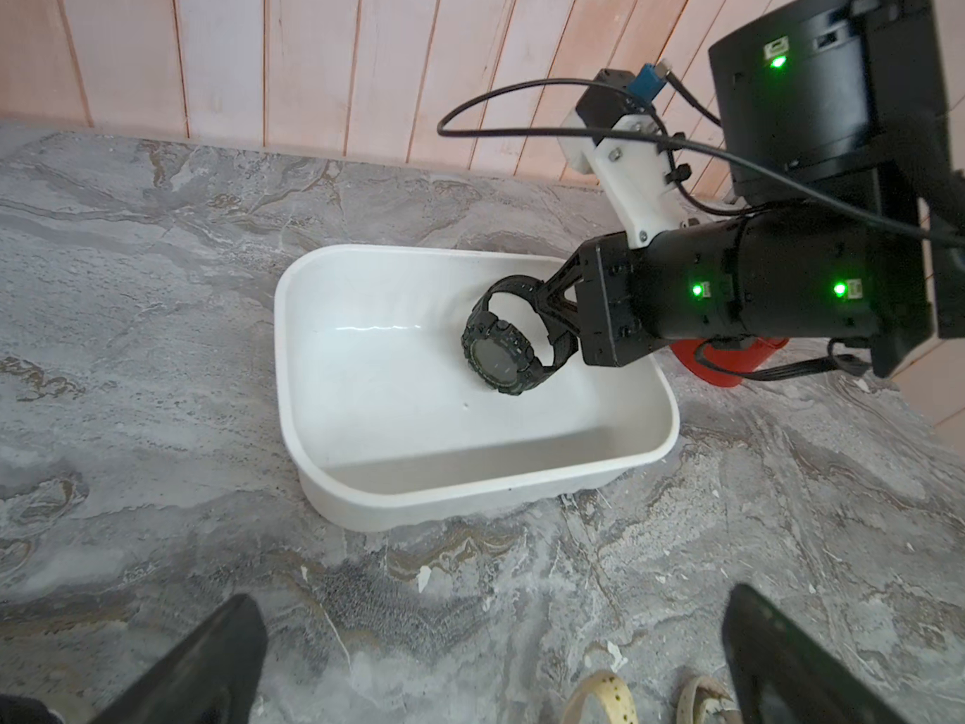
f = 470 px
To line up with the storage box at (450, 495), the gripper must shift left.
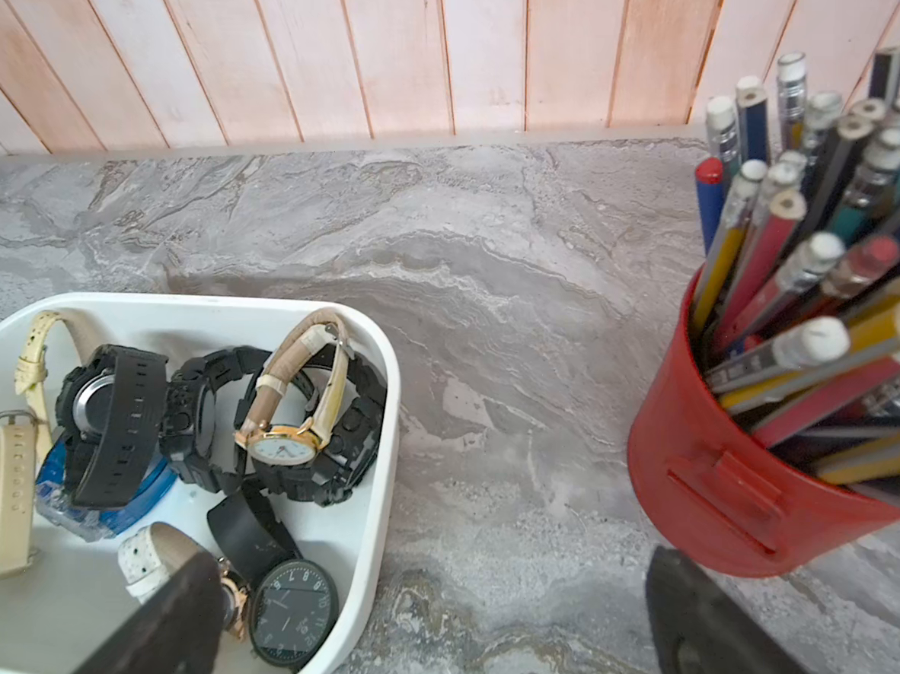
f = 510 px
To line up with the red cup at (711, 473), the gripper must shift right.
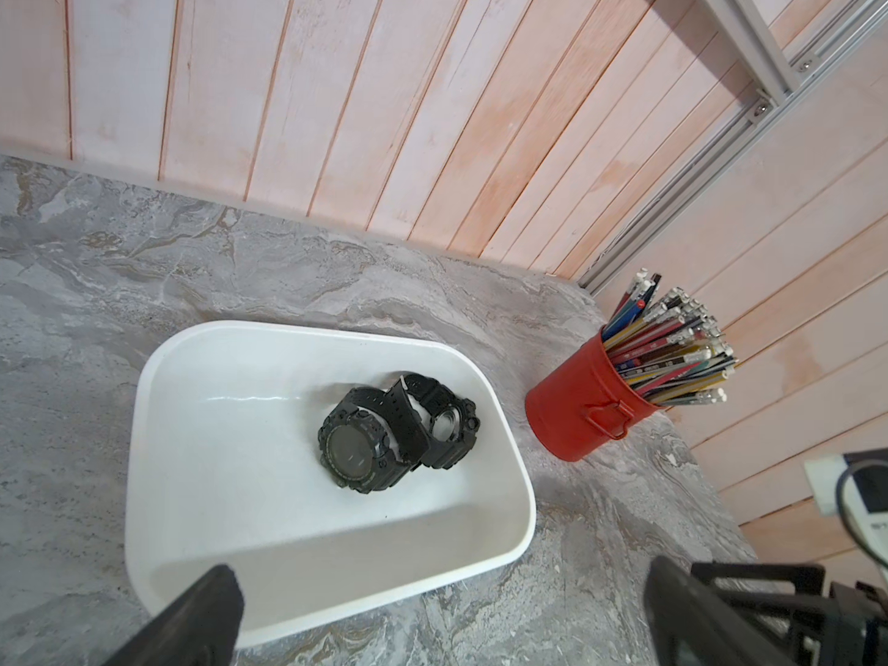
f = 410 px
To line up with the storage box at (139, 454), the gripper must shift left.
